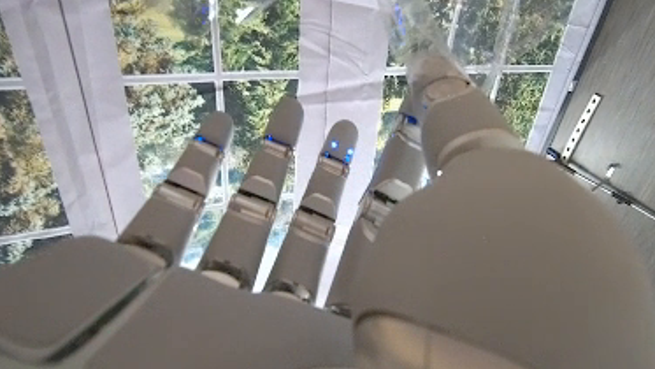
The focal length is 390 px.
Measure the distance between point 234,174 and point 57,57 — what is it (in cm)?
25.9

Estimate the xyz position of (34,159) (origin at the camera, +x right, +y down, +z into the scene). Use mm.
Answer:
(-369, -28, 510)

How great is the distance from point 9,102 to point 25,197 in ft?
0.398

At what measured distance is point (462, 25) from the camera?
0.666 m

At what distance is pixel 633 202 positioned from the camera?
5.276ft

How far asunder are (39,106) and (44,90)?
20mm

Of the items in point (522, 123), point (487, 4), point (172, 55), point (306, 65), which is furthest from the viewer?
point (522, 123)

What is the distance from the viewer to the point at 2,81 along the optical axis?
1.508 feet

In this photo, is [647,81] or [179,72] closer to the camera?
[179,72]

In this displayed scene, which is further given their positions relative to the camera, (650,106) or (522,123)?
(650,106)

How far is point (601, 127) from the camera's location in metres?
1.701

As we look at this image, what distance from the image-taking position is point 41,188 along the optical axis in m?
0.530

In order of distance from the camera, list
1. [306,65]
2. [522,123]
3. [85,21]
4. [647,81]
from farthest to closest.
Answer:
1. [647,81]
2. [522,123]
3. [306,65]
4. [85,21]

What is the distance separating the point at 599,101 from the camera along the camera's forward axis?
5.542 feet

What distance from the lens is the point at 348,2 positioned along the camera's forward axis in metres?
0.572

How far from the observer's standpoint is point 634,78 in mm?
1558

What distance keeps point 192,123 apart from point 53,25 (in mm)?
179

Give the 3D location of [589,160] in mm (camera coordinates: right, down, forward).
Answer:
(1222, -99, 1775)

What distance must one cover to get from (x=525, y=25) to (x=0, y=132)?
2.671 feet

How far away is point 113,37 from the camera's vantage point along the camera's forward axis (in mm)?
478

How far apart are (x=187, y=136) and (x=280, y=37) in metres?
0.185

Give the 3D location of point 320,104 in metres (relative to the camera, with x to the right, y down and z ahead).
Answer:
(-0.010, -0.116, 0.626)
